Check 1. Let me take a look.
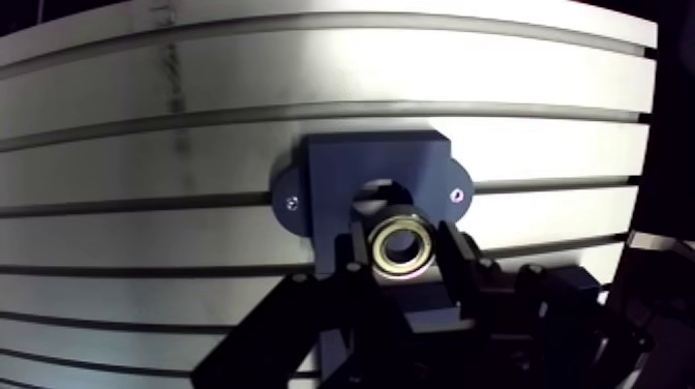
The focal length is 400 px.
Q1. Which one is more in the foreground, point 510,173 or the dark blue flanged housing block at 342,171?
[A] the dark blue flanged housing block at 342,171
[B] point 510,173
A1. A

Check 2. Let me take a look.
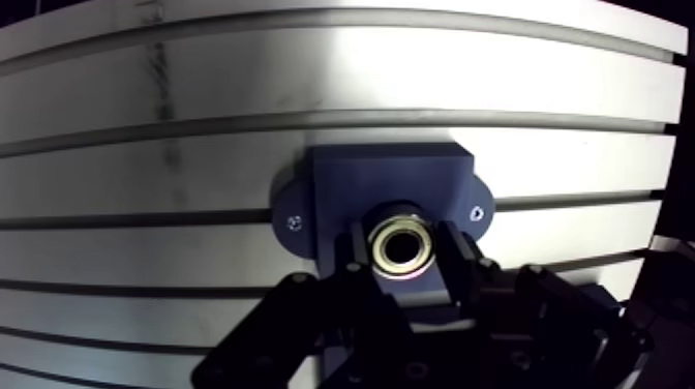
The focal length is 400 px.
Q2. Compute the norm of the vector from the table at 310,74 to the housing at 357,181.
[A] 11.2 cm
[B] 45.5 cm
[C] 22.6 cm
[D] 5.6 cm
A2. D

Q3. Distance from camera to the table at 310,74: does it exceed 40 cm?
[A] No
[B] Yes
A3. A

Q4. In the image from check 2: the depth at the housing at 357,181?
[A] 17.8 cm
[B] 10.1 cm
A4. A

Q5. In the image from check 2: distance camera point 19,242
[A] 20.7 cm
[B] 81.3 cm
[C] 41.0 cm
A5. A

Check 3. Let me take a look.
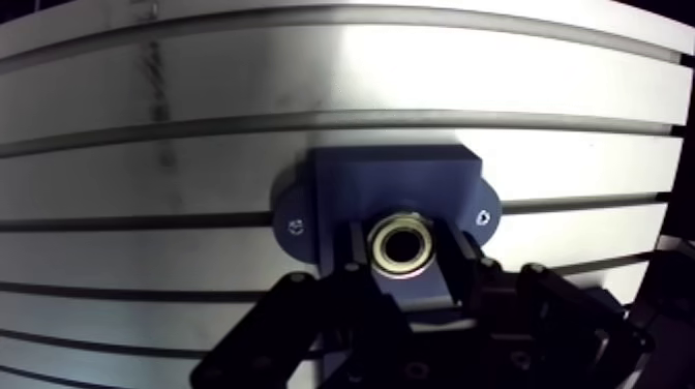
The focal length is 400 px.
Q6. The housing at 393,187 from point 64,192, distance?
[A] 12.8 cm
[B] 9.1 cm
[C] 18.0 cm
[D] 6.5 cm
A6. C

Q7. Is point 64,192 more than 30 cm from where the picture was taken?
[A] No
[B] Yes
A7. A

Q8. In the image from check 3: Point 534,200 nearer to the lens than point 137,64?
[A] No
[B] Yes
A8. A

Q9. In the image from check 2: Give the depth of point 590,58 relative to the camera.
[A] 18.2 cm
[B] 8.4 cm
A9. A

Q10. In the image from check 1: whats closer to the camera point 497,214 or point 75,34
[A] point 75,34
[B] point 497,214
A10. A

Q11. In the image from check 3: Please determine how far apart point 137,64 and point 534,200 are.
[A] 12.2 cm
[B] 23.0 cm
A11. B

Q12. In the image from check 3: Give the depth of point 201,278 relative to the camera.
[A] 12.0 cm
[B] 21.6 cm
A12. B

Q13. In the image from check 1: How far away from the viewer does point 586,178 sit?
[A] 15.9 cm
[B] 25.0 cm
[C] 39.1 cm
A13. B

